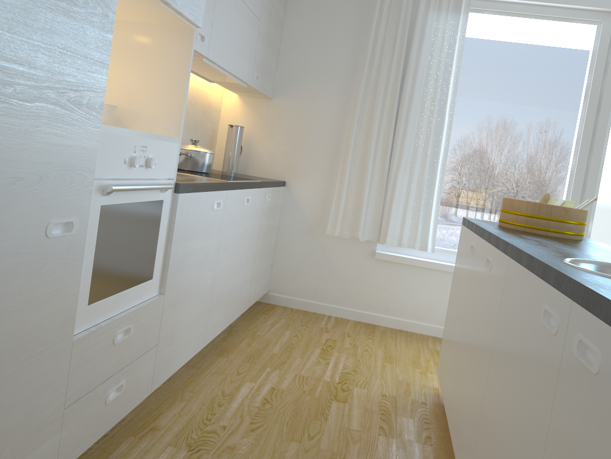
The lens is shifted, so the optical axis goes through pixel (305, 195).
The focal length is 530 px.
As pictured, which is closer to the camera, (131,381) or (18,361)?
(18,361)

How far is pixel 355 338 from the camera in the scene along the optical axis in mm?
3539

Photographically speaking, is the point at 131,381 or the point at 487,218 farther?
the point at 487,218

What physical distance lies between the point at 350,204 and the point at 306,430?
192 cm

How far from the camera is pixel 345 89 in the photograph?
12.9 ft

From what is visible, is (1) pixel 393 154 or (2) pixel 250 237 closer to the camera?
(2) pixel 250 237

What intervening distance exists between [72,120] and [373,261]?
2.91 metres

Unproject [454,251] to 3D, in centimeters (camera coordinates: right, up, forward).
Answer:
(111, -41, 391)

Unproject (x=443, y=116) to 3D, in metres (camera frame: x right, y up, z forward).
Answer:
(0.98, 0.56, 3.74)

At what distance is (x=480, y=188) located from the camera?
3883 mm

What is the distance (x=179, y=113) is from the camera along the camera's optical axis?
203cm

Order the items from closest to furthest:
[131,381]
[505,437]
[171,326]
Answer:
[505,437] < [131,381] < [171,326]

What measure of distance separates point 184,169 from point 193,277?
3.11 feet

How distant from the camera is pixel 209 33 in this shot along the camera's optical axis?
8.59 feet

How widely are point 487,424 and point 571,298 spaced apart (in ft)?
2.27

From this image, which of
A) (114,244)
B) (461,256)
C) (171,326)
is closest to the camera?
(114,244)

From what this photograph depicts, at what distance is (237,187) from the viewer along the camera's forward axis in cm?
282

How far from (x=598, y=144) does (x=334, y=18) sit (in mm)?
2089

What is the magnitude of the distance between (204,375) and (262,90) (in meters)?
1.99

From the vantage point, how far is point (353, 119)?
3854 millimetres

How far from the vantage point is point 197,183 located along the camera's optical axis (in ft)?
7.34

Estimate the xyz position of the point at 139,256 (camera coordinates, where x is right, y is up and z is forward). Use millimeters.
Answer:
(-586, -213, 1861)

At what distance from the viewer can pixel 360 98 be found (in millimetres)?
3842
